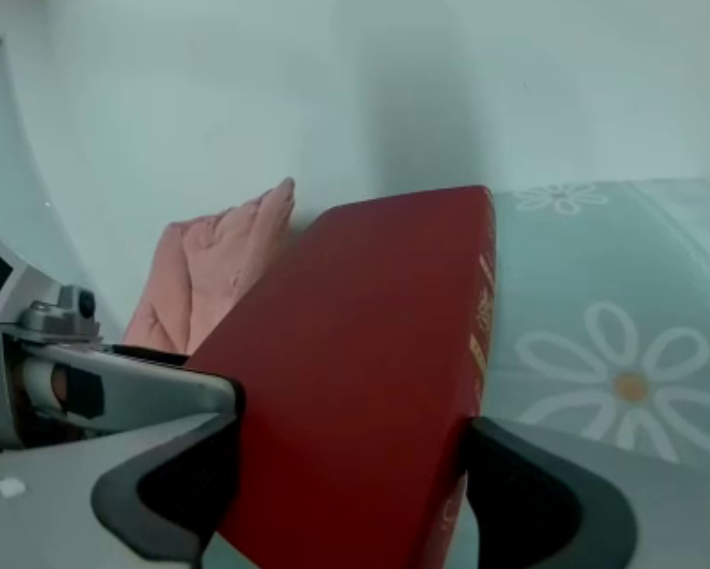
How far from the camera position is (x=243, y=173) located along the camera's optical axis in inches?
27.25

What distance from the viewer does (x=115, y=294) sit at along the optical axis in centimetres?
126.1

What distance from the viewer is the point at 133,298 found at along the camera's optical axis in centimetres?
132.9

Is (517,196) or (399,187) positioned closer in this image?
(517,196)

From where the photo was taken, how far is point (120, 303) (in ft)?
4.222

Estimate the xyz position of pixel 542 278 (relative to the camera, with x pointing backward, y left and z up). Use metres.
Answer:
(-0.257, -0.198, 0.007)

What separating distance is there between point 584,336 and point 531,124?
371 millimetres

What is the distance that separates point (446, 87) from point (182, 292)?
2.816ft

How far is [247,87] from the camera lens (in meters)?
0.550

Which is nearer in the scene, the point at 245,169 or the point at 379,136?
the point at 379,136

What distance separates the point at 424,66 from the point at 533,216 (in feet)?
1.020

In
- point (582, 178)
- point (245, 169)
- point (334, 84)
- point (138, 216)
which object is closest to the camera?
point (582, 178)

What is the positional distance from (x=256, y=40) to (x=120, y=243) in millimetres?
1481

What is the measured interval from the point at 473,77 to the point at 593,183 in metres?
0.268

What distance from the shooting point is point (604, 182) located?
354 mm

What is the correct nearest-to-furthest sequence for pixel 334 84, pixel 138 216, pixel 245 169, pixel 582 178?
pixel 582 178 → pixel 334 84 → pixel 245 169 → pixel 138 216

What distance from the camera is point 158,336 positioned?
728 millimetres

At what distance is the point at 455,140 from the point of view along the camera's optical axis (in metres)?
0.444

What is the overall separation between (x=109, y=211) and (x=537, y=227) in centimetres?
191.4

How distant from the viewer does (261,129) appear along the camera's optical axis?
599 mm

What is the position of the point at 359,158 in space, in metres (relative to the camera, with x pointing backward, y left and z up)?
(-0.541, -0.009, 0.261)

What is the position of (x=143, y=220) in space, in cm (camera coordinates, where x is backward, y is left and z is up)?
(-109.6, 99.1, 30.4)

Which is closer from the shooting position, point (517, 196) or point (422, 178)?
point (517, 196)
